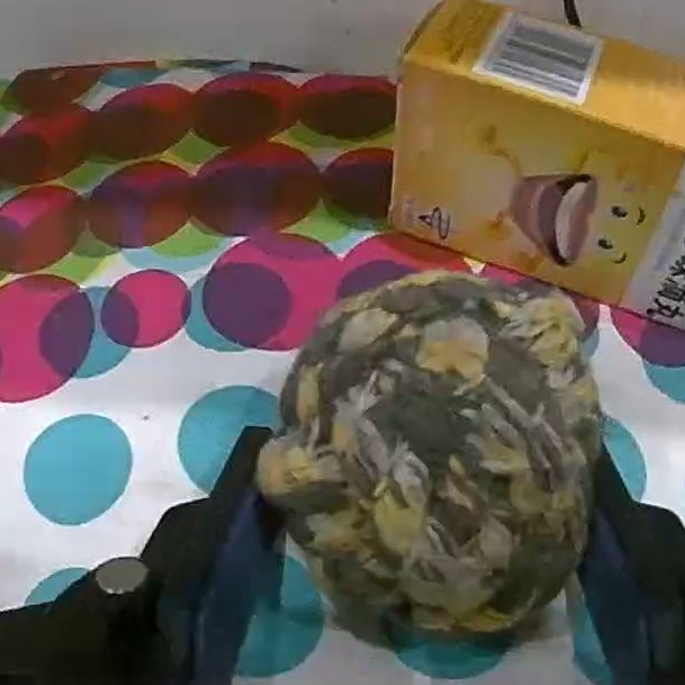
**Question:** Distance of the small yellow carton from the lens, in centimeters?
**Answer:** The depth is 13.1 cm.

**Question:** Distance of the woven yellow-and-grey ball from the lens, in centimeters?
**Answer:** The depth is 8.2 cm.

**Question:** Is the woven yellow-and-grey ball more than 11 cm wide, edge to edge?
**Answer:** no

